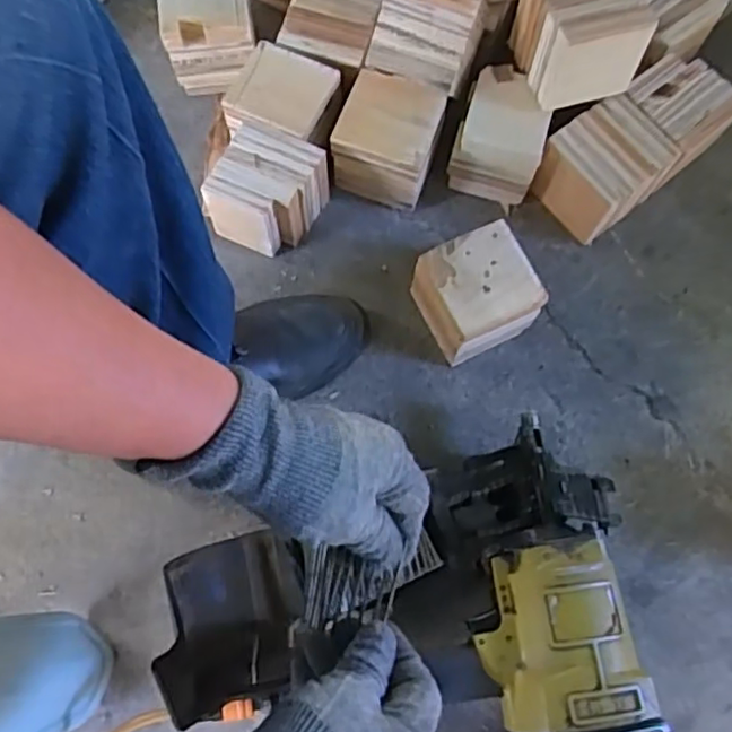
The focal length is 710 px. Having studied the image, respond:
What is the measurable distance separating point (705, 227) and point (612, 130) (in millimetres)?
167

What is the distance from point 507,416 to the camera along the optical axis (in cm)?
71.3

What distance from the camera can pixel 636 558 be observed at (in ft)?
2.222

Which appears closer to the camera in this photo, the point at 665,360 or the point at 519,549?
the point at 519,549

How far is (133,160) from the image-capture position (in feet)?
1.247

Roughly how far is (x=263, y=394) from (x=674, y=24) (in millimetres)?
680

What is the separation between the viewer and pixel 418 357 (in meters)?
0.731

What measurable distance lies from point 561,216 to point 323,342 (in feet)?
1.013

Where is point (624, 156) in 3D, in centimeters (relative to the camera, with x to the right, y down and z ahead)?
(26.3, -21.3, 72.0)

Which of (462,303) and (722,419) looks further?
(722,419)

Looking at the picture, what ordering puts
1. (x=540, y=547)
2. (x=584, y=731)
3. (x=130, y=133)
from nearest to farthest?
(x=130, y=133) < (x=584, y=731) < (x=540, y=547)

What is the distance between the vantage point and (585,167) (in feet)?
2.356

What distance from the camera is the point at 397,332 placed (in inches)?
28.97

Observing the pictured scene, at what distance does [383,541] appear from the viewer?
415 mm

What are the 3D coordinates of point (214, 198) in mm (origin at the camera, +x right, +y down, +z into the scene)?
(-145, -161, 677)

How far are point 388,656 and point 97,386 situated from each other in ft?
0.754

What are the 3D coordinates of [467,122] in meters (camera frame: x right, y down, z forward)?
(0.102, -0.247, 0.717)

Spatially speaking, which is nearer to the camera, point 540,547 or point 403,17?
point 540,547

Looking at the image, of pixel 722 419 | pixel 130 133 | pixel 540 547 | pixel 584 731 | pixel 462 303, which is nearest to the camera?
pixel 130 133

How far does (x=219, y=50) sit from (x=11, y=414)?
59.1 cm

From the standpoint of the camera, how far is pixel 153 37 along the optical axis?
831 mm

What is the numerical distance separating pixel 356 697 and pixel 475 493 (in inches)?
12.04

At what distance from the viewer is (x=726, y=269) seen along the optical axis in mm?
780
